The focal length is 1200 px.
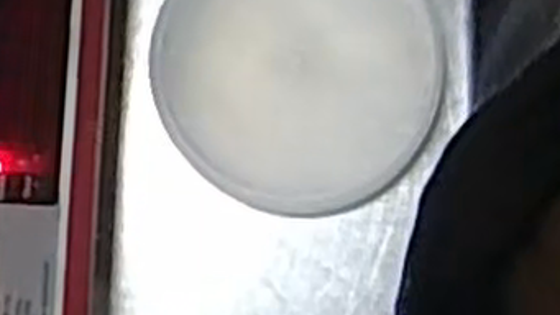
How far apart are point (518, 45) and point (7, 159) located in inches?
6.72

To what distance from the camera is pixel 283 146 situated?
16.88 inches

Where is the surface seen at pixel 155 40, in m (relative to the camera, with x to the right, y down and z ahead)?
(-0.045, -0.042, 0.431)

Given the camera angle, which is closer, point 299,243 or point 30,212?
point 30,212

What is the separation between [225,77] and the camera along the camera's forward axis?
0.430 m

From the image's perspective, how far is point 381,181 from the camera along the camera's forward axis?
42.9 centimetres

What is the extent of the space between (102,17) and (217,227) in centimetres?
8.7

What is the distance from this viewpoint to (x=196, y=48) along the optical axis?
0.431 meters

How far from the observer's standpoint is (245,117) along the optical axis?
0.430 metres

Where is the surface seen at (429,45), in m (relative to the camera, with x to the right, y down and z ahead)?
(0.054, -0.041, 0.432)

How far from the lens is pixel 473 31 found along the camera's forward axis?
0.447 metres

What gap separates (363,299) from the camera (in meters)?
0.440

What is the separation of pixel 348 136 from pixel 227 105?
0.045 m

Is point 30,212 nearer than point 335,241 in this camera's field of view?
Yes

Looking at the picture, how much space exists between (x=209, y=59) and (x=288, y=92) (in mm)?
31

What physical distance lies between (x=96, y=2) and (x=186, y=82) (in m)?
0.043

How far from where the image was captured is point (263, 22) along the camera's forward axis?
1.418ft

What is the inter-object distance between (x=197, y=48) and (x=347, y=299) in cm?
10.6

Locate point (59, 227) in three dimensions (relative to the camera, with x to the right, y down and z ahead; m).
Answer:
(-0.074, 0.023, 0.406)

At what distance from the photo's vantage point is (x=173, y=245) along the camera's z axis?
442 mm
